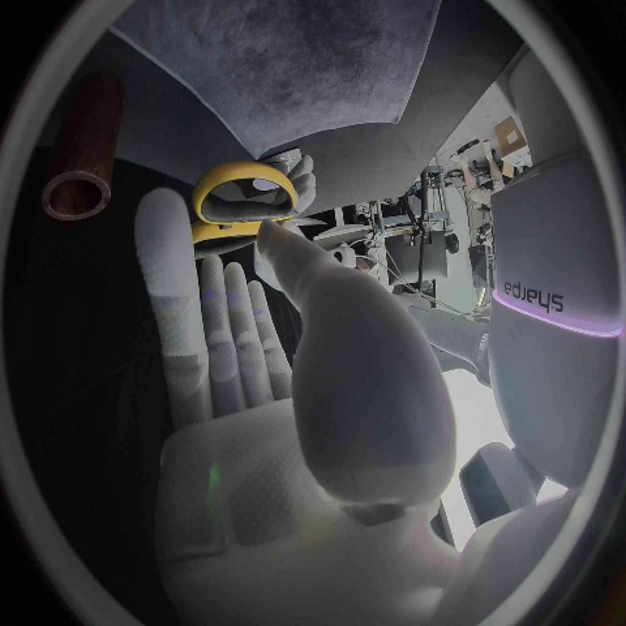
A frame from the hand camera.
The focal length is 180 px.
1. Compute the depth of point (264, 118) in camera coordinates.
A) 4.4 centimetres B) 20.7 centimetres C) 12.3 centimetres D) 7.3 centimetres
B
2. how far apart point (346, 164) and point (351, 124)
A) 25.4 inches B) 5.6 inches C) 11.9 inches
B
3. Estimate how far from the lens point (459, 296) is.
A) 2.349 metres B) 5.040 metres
A
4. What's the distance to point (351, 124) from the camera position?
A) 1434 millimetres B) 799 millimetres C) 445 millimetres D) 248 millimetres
D
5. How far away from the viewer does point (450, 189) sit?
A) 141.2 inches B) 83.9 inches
B
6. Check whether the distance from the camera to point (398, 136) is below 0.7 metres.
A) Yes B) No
A
